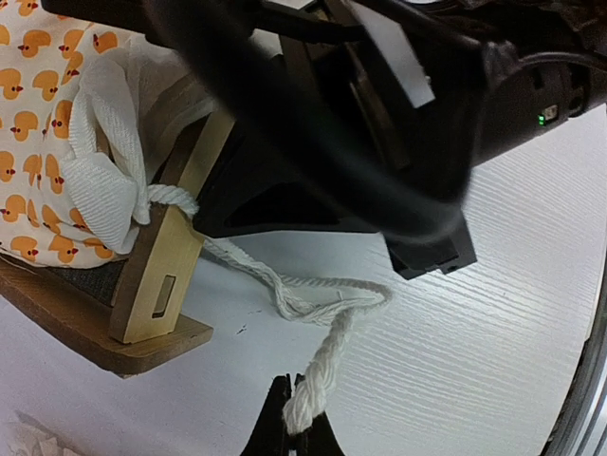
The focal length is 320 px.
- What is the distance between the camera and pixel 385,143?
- about 6.8 cm
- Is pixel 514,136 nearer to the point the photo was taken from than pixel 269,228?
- yes
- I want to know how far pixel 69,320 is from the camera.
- about 11.1 cm
